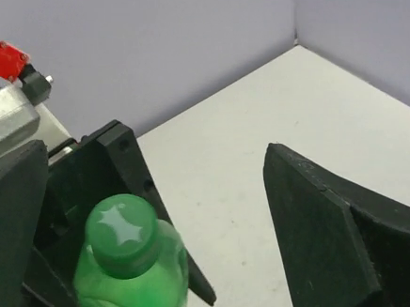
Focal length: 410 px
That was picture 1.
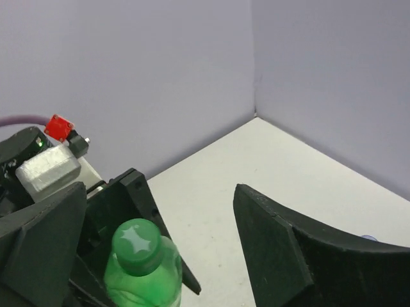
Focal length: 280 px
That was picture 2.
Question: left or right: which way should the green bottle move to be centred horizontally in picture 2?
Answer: Right

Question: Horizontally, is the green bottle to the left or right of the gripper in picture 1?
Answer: Left

